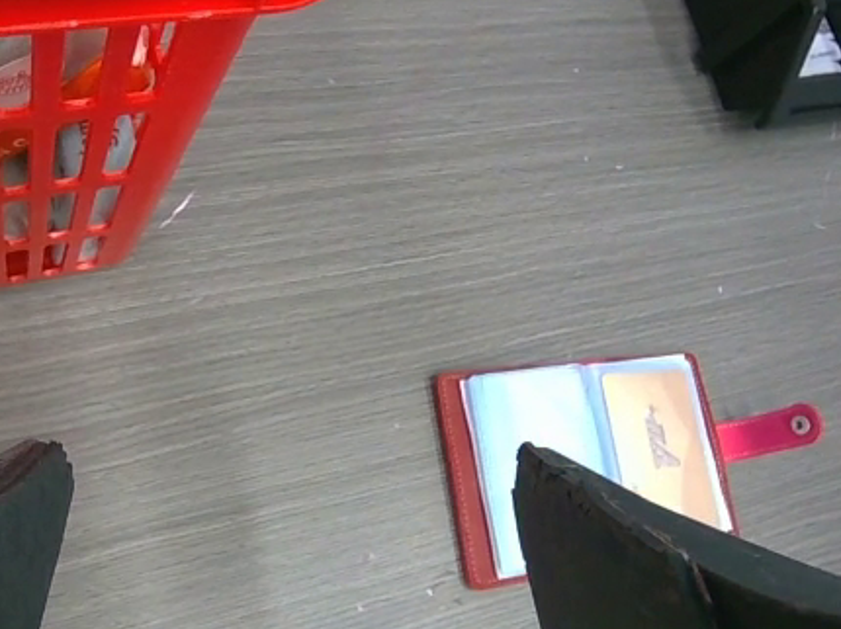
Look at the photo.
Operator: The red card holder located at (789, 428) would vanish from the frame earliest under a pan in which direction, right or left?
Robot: left
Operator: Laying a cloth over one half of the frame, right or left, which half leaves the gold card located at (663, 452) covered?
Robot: right
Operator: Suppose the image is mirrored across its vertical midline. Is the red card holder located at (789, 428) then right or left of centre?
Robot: left
